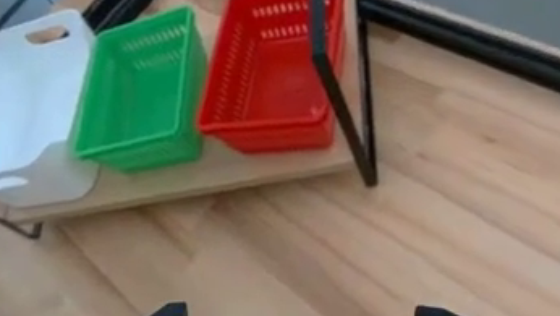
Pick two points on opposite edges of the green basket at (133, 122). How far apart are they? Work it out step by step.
Actual size ~ 15.7 cm
Edges: (135, 171), (144, 18)
Size in the image = sqrt((144 - 135)**2 + (171 - 18)**2) = 153 px
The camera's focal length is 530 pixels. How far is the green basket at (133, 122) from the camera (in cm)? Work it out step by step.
Depth = focal length * actual size / size in the image = 530 * 15.7 / 153 = 54.4 cm
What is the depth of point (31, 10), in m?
2.343
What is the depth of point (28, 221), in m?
0.580
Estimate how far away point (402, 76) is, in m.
0.515
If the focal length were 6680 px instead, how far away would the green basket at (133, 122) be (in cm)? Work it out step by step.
Depth = focal length * actual size / size in the image = 6680 * 15.7 / 153 = 685.5 cm
